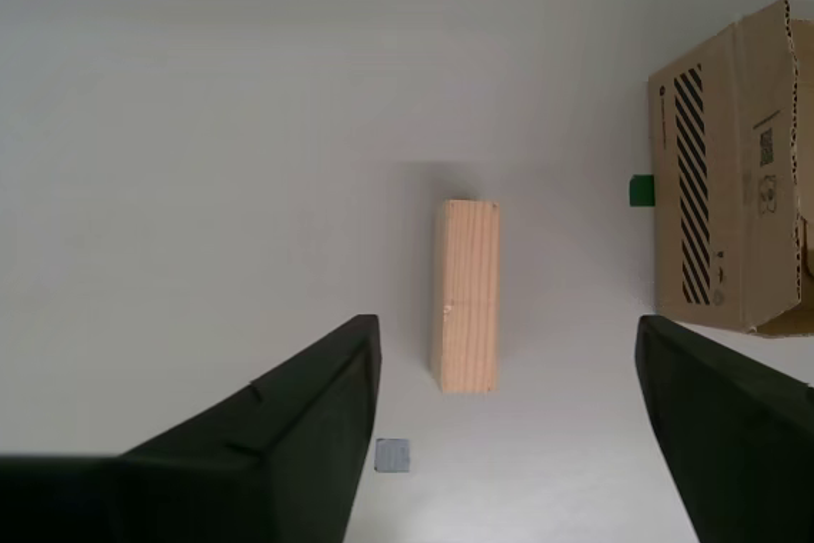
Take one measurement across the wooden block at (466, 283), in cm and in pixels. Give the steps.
True span ~ 12.3 cm
Endpoints: (464, 392), (468, 201)
Apparent span = sqrt((468 - 464)**2 + (392 - 201)**2) = 191 px
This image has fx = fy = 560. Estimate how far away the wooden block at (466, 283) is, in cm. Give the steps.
Depth = focal length * true span / apparent span = 560 * 12.3 / 191 = 36.1 cm
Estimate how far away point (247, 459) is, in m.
0.056
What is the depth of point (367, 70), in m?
0.420
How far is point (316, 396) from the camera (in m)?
0.072
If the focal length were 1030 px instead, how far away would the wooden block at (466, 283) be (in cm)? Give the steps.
Depth = focal length * true span / apparent span = 1030 * 12.3 / 191 = 66.3 cm
